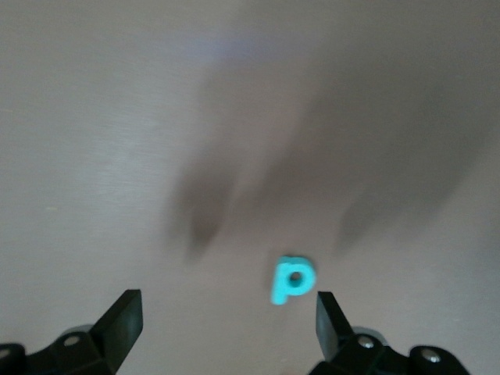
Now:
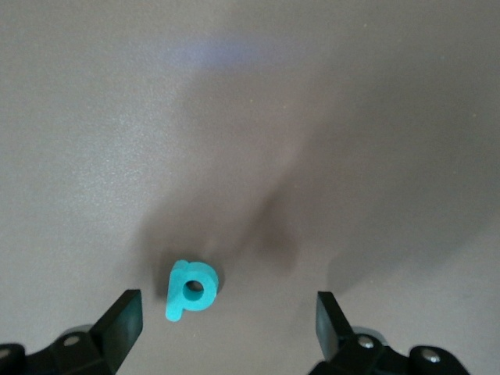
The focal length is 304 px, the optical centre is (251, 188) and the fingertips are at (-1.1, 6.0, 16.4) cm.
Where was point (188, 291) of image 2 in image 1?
[289, 280]
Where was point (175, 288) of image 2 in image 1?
[281, 278]
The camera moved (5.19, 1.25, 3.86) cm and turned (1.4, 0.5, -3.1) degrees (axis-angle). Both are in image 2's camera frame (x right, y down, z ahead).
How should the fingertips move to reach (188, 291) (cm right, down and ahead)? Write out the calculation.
Match in image 1: (289, 280)
Lens distortion: small
Corrected for the turn = (289, 280) rotated by (-1.4, -0.5, 3.1) degrees = (281, 290)
Disparity in x = 281 - 188 = 93 px
Pixels from centre = 281 - 251 = 30 px
Depth = (focal length × move right - pixels from centre × move ahead) / disparity = (304 × 5.19 - 30 × 3.86) / 93 = (1577.76 - 115.8) / 93 = 1461.96 / 93 = 15.7 cm
Right of the camera = (x - centre x) × depth / focal length = (188 - 251) × 15.7 / 304 = -3.3 cm
Down from the camera = (y - centre y) × depth / focal length = (291 - 188) × 15.7 / 304 = 5.3 cm
Offset = (right, down, depth) - fingertips = (-3.3, 5.3, 15.7) - (-1.1, 6.0, 16.4) = (-2.2, -0.7, -0.7) cm
Is that point where the fingertips would close? maybe
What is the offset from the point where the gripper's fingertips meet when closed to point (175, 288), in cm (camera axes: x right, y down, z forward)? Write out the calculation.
Match in image 1: (281, 278)
Lens distortion: small
Corrected for the turn = (281, 278) rotated by (-1.4, -0.5, 3.1) degrees = (273, 287)
Disparity in x = 273 - 175 = 98 px
Pixels from centre = 273 - 251 = 22 px
Depth = (focal length × move right - pixels from centre × move ahead) / disparity = (304 × 5.19 - 22 × 3.86) / 98 = (1577.76 - 84.92) / 98 = 1492.84 / 98 = 15.2 cm
Right of the camera = (x - centre x) × depth / focal length = (175 - 251) × 15.2 / 304 = -3.8 cm
Down from the camera = (y - centre y) × depth / focal length = (288 - 188) × 15.2 / 304 = 5.0 cm
Offset = (right, down, depth) - fingertips = (-3.8, 5.0, 15.2) - (-1.1, 6.0, 16.4) = (-2.7, -1.0, -1.2) cm
Is that point where the fingertips would close? maybe
